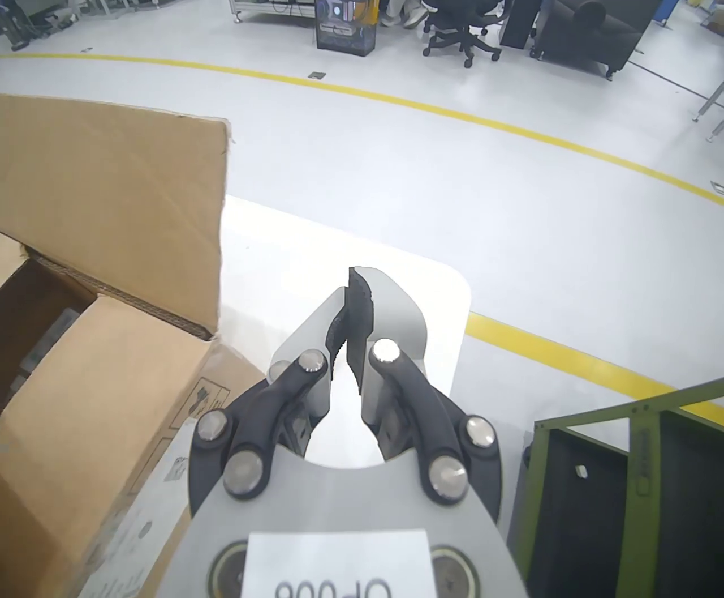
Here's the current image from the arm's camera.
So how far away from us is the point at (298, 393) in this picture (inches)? about 2.9 in
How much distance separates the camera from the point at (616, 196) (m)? about 1.364 m
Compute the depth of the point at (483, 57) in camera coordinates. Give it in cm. about 223.2 cm
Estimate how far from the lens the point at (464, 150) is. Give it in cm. about 154.1 cm
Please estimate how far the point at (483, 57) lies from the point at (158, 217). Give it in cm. about 319.2 cm
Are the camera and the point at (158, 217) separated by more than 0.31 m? no
